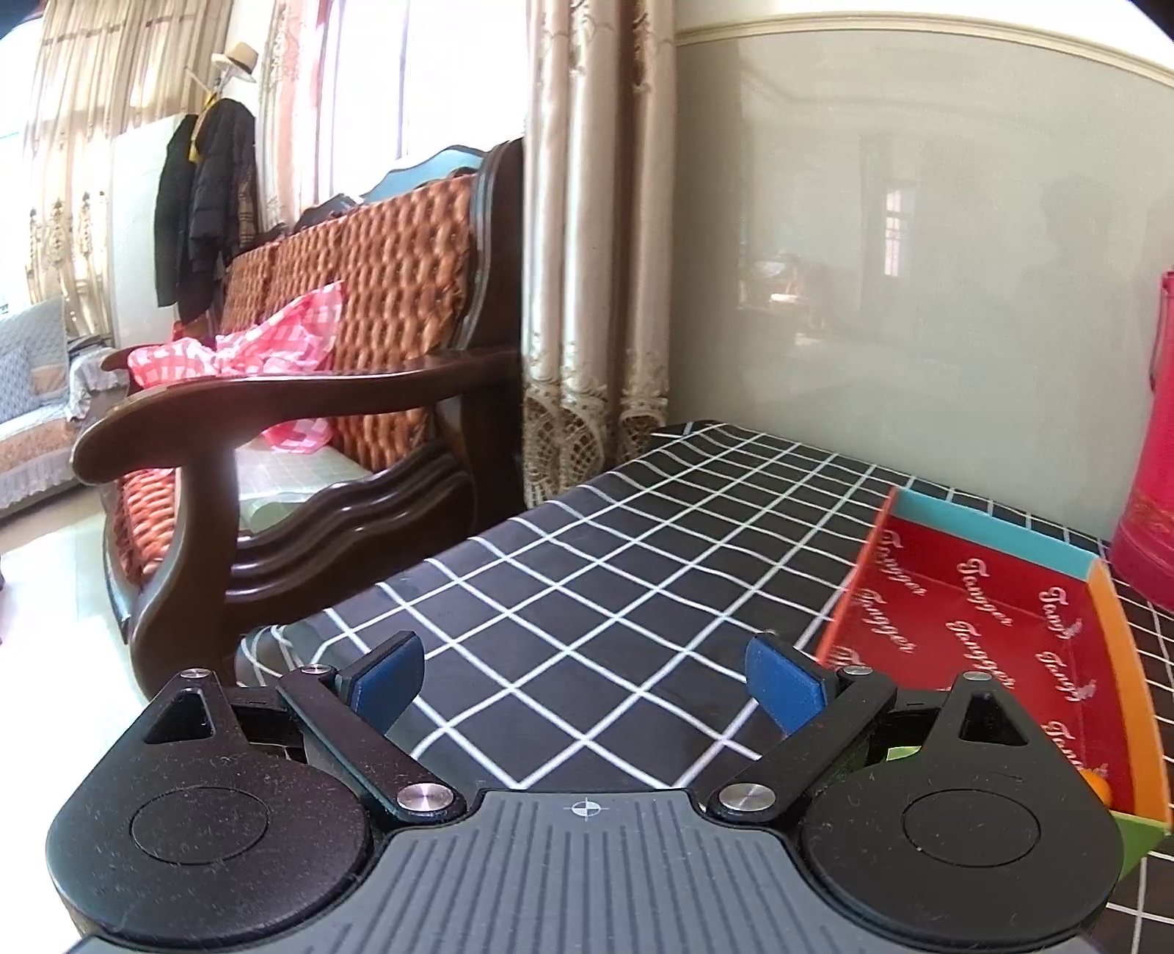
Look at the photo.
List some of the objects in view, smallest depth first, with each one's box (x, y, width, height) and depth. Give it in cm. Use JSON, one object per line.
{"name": "beige curtain", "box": [522, 0, 154, 505], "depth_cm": 50.1}
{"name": "brown wooden sofa", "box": [73, 141, 449, 555], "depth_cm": 60.2}
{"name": "pink checkered cloth", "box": [127, 282, 218, 172], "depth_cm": 92.5}
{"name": "black jacket", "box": [188, 99, 69, 173], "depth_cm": 140.2}
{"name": "black jacket", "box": [154, 114, 43, 193], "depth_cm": 149.6}

